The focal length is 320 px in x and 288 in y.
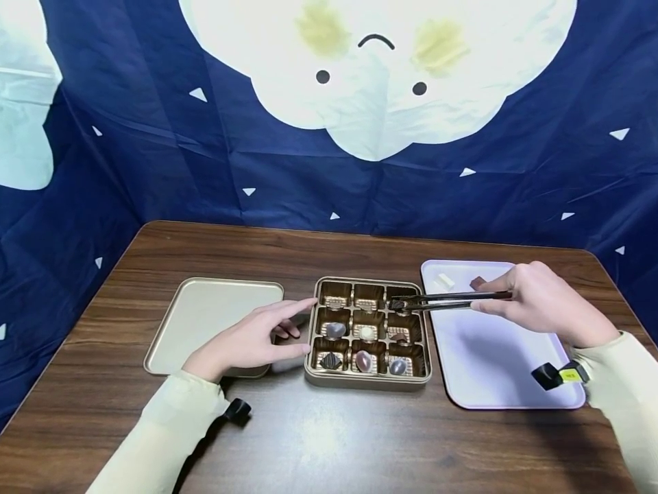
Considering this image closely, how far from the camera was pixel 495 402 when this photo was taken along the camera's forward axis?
1.569 ft

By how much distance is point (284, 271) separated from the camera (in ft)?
2.103

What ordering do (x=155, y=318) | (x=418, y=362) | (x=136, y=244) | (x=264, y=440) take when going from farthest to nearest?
(x=136, y=244), (x=155, y=318), (x=418, y=362), (x=264, y=440)

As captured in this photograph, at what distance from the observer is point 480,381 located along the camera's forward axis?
501 millimetres

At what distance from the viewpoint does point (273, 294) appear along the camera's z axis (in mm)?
587

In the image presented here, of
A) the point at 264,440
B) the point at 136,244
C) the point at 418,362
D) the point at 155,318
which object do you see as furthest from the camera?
the point at 136,244

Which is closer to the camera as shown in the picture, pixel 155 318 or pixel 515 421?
pixel 515 421

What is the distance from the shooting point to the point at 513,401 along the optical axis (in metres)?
0.478

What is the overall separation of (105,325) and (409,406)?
508 mm

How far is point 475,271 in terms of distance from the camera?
0.642m

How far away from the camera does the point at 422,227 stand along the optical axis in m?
0.673

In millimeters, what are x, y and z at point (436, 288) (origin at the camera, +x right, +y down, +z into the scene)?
(209, 89, 616)

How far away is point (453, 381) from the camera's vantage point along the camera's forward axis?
0.499 metres

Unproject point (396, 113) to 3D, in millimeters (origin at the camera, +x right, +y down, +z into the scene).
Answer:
(97, -213, 458)

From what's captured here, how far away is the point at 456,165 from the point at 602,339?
340 millimetres

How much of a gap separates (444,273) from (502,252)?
0.560 ft

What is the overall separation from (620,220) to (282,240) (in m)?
0.699

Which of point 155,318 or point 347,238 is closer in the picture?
point 155,318

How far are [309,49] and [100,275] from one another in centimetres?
54.2

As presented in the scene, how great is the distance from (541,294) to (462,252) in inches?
12.99

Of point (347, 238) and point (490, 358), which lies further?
point (347, 238)

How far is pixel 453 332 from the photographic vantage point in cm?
56.1

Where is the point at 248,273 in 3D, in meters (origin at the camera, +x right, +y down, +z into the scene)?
(-0.155, 0.056, 0.631)
